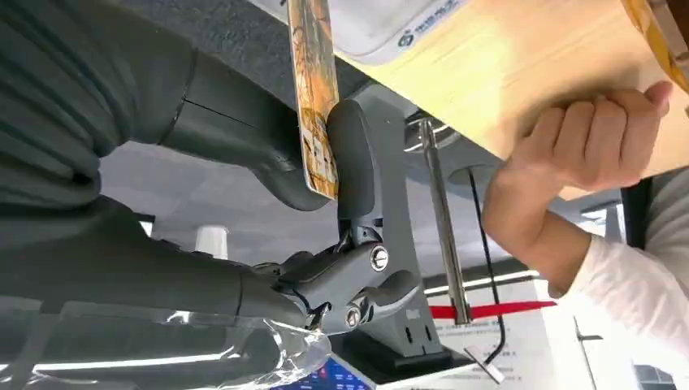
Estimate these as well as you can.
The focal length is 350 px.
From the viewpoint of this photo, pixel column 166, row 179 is 2.05 m away.
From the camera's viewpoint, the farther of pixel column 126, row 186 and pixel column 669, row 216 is pixel column 126, row 186.
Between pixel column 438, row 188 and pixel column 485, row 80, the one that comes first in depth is pixel column 485, row 80.
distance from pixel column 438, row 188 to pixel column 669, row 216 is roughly 1.03 m
